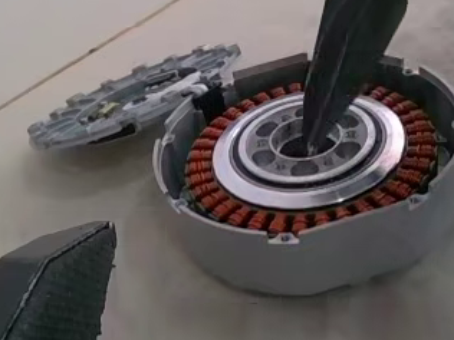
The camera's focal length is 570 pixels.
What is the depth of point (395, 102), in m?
0.176
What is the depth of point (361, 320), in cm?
14.4
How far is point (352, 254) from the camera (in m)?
0.145
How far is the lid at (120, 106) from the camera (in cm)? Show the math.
Physical size ~ 8.8 cm
Endpoints: (31, 144), (238, 57)
Size in pixels = sqrt((238 - 31)**2 + (144 - 57)**2) = 225 px
Distance from the camera = focal length * physical size / size in pixels = 570 * 8.8 / 225 = 22.3 cm
